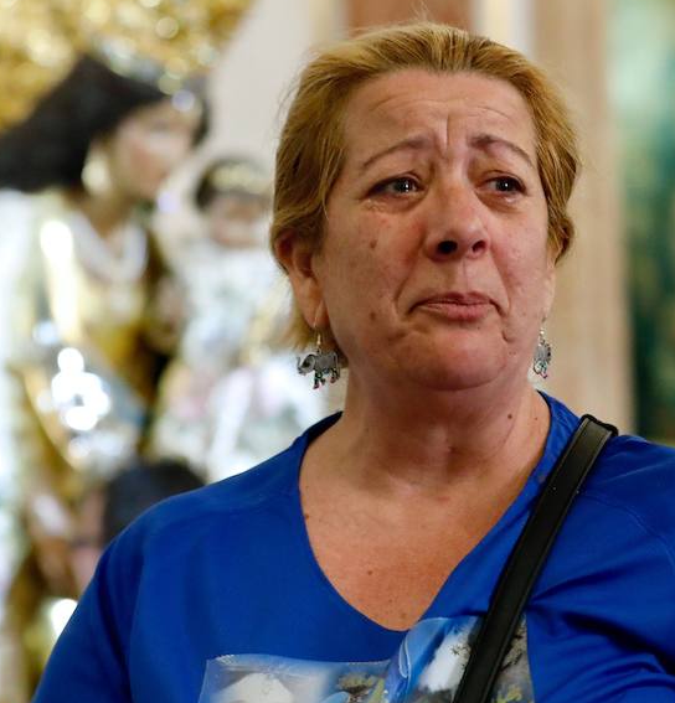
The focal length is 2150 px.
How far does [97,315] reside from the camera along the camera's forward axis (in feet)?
18.3

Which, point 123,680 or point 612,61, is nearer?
point 123,680

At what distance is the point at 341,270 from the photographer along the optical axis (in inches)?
80.7

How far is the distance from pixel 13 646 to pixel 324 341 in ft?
10.7

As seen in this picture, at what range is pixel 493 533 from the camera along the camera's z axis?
6.40ft

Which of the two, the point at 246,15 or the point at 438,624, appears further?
the point at 246,15

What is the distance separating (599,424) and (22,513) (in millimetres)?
3440

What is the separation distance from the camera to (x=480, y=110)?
2032 mm

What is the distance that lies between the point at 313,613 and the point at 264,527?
0.43 feet

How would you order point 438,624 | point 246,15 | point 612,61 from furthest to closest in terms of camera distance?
point 612,61
point 246,15
point 438,624

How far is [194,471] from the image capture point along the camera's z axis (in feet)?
13.8

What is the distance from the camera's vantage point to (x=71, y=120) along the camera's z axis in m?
5.61

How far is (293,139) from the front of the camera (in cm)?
216

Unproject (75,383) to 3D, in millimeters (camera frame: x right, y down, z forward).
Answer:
(-662, 82, 5403)

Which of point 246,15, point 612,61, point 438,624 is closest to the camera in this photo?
point 438,624

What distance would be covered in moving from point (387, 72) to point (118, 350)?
362 centimetres

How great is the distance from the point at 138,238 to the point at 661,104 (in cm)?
609

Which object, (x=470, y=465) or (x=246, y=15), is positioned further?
(x=246, y=15)

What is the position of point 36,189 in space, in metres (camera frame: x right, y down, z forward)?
(-0.79, -0.43, 5.61)

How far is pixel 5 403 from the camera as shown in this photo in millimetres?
5367

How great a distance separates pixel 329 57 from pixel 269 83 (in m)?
5.82

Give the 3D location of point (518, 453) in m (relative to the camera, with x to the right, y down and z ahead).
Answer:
(0.17, 0.10, 2.04)

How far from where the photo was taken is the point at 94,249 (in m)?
5.61
